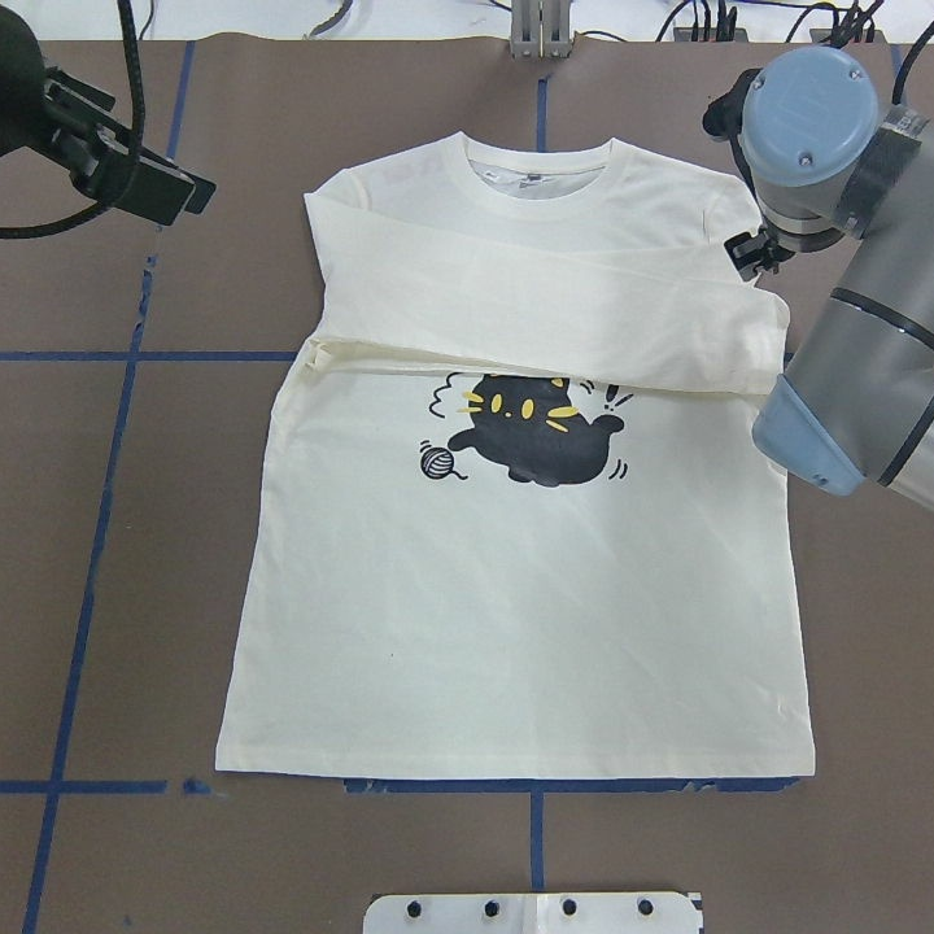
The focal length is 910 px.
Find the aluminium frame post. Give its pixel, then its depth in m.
(540, 29), 0.991 m
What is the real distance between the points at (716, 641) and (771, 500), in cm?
14.4
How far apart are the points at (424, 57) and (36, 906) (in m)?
0.908
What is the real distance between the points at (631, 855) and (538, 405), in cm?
40.8
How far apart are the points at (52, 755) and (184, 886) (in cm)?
16.0
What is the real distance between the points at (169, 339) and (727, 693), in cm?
63.2
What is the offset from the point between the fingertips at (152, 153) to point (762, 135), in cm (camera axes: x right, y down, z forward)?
36.2, -0.3, -2.0
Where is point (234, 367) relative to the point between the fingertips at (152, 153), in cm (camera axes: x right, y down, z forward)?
-7.7, 9.1, 34.7
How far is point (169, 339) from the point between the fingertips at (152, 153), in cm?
38.6
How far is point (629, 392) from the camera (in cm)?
88.4
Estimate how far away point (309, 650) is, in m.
0.793
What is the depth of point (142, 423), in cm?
86.7
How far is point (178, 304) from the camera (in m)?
0.915
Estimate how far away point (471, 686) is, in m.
0.785
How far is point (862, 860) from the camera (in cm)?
73.8
